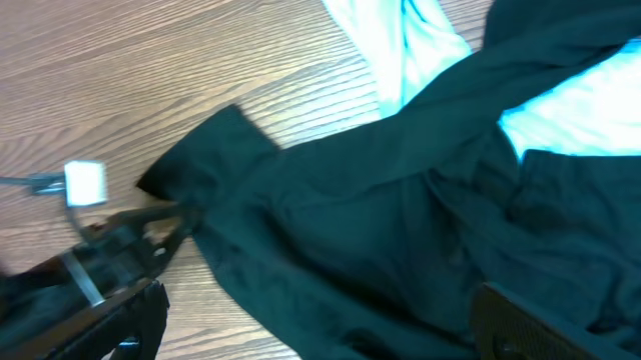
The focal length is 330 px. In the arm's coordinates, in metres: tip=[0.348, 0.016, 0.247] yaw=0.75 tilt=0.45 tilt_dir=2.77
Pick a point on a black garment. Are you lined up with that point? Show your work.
Black garment: pixel (366, 220)
Spot straight below the gripper: (368, 205)
Error right in the image: about -0.002 m
Error up in the image: about -0.016 m
Image right, in the arm's axes = (cos(yaw), sin(yaw)) = (cos(0.75), sin(0.75)) = (0.732, 0.682)
Image up, in the arm's axes = (-sin(yaw), cos(yaw)) = (-0.682, 0.732)
Move = error right * image right + error up * image up = -0.002 * (0.732, 0.682) + (-0.016) * (-0.682, 0.732) = (0.009, -0.013) m
New position = tip + move = (0.348, 0.016) + (0.009, -0.013) = (0.357, 0.003) m
Distance to move = sqrt(0.009^2 + (-0.013)^2) = 0.016 m
Lined up (within 0.02 m)? 0.016 < 0.02, so yes
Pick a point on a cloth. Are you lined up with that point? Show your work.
Cloth: pixel (399, 30)
Spot straight below the gripper: (368, 205)
Error right in the image: about 0.029 m
Error up in the image: about 0.182 m
Image right, in the arm's axes = (cos(yaw), sin(yaw)) = (cos(0.75), sin(0.75)) = (0.732, 0.682)
Image up, in the arm's axes = (-sin(yaw), cos(yaw)) = (-0.682, 0.732)
Move = error right * image right + error up * image up = 0.029 * (0.732, 0.682) + 0.182 * (-0.682, 0.732) = (-0.103, 0.153) m
New position = tip + move = (0.348, 0.016) + (-0.103, 0.153) = (0.245, 0.169) m
Distance to move = sqrt((-0.103)^2 + 0.153^2) = 0.184 m
Lined up (within 0.02 m)? 0.184 >= 0.02, so no
